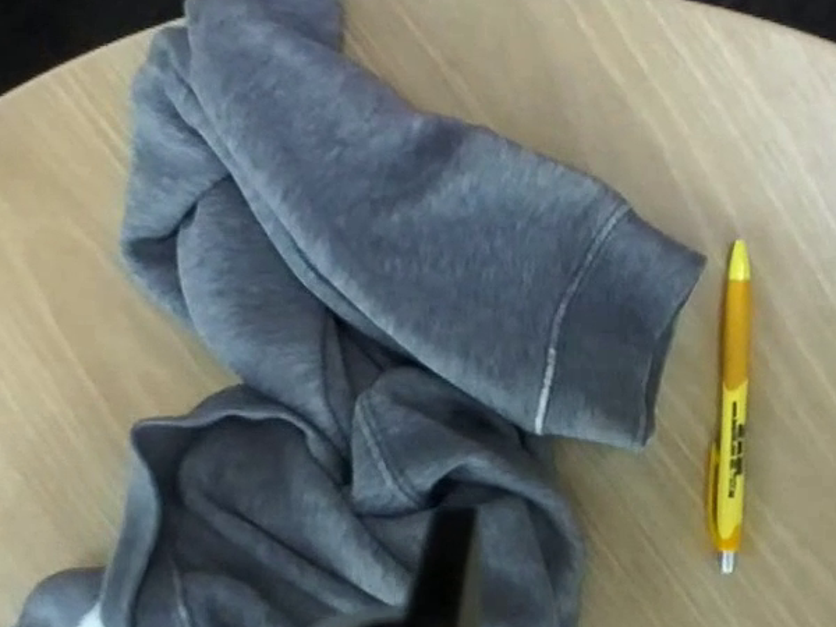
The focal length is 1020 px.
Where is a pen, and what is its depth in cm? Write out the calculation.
Pixel: (734, 314)
Edges: (722, 571), (735, 241)
Apparent size = sqrt((735 - 722)^2 + (571 - 241)^2) = 330 px
Physical size ≈ 13.8 cm
Depth = focal length * physical size / apparent size = 1020 * 13.8 / 330 = 42.7 cm
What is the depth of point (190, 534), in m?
0.404
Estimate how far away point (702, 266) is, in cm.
42.1
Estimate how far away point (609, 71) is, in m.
0.417
